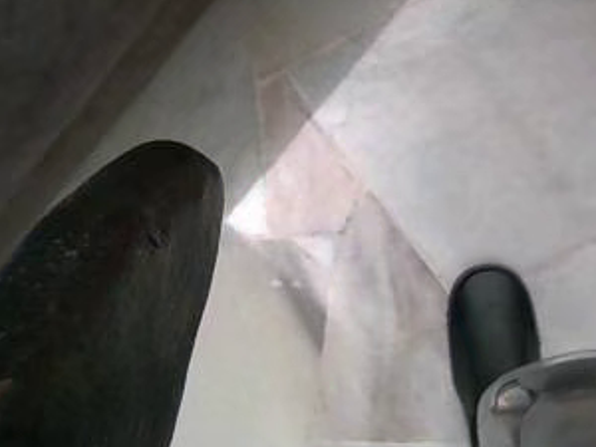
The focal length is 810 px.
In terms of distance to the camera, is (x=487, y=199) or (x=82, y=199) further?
(x=487, y=199)

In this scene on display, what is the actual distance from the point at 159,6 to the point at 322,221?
0.271 metres

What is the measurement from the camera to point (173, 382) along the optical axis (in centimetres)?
9.3

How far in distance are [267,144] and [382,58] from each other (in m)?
0.120

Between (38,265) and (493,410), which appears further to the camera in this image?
(493,410)

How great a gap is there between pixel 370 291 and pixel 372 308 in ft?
0.048

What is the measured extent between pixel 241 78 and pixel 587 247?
32.0 centimetres

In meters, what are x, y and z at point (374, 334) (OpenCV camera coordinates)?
(0.064, 0.091, 0.669)

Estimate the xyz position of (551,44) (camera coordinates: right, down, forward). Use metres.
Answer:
(0.205, -0.145, 0.621)

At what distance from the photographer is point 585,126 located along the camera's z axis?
621 mm

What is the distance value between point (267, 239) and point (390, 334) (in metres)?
0.129

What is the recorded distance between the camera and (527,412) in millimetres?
371

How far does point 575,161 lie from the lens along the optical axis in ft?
2.051

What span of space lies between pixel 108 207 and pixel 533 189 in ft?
1.932

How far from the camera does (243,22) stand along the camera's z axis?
2.225 feet

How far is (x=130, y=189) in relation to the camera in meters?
0.088

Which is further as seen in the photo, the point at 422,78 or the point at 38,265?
the point at 422,78

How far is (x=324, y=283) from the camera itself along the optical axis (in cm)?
67.5

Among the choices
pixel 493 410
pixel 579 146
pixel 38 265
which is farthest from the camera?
pixel 579 146

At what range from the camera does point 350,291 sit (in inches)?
26.42

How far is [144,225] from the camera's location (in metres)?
0.082

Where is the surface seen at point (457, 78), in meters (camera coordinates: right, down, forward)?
(0.130, -0.119, 0.641)

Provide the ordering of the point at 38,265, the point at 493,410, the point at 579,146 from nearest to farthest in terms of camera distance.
the point at 38,265, the point at 493,410, the point at 579,146
